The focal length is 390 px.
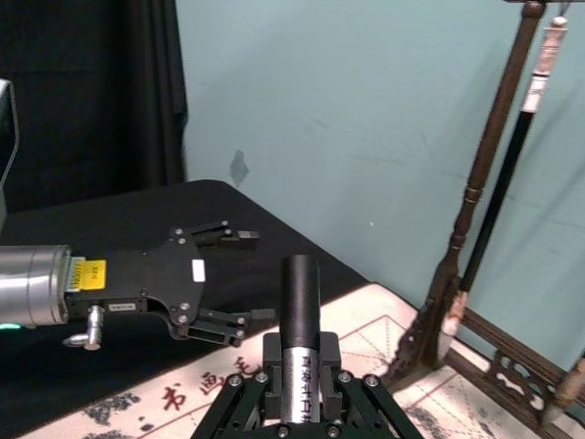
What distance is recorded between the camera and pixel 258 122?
0.674 metres

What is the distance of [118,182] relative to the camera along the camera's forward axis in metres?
0.926

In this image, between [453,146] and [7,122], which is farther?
[453,146]

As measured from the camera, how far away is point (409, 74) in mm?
425

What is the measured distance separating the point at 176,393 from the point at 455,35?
0.427 m

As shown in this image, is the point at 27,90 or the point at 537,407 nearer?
the point at 537,407

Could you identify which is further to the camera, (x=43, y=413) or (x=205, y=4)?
(x=205, y=4)

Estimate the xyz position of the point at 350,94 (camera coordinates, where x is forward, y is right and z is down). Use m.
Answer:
(0.497, 0.074, -0.160)

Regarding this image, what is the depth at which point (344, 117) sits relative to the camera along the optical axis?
0.513 metres

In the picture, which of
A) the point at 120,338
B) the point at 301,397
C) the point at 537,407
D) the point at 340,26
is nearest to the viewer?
the point at 301,397

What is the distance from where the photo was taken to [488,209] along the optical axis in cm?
26.5

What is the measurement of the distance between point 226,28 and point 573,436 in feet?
2.391

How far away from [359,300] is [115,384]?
285mm

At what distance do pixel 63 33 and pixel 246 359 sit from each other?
0.740m

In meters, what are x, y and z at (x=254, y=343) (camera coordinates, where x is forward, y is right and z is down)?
(0.408, -0.041, 0.132)

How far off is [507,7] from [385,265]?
0.302 metres

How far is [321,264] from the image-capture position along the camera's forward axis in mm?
549

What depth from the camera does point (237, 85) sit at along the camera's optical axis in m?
0.703

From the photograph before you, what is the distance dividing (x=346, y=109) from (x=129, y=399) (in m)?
0.411

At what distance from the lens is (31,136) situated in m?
0.763

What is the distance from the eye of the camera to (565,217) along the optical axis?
335 millimetres

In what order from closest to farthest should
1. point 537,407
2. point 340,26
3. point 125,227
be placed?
point 537,407, point 340,26, point 125,227

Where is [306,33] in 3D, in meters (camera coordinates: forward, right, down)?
(0.535, 0.019, -0.258)
